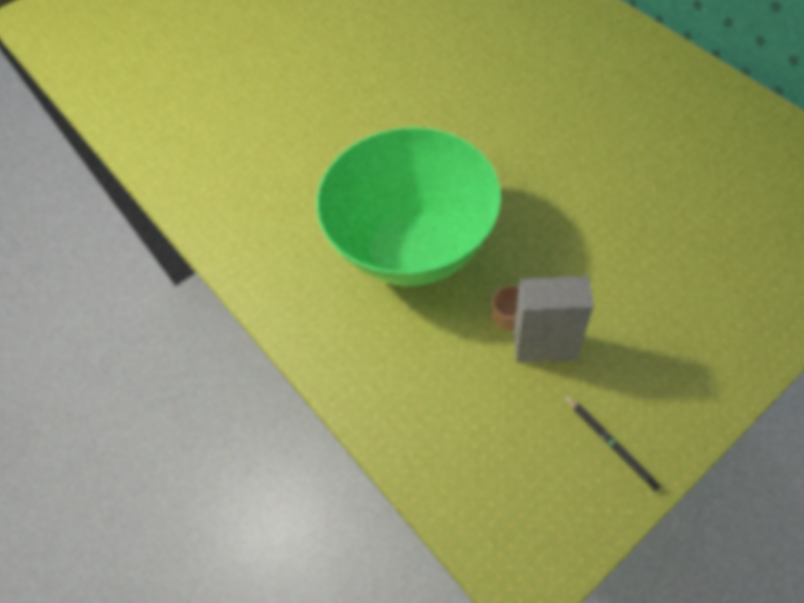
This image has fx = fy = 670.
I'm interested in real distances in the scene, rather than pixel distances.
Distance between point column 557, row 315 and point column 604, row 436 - 0.140 m
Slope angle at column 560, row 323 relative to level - 90 deg
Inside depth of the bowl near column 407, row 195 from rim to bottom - 0.095 m
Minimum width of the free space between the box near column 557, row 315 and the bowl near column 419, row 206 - 0.066 m
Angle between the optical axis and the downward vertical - 31 deg
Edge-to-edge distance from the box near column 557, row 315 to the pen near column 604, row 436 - 0.043 m
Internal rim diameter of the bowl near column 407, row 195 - 0.195 m
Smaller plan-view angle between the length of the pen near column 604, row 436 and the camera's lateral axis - 52 deg
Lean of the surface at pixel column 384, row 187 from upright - 30 deg
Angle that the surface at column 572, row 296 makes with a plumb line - 88 deg
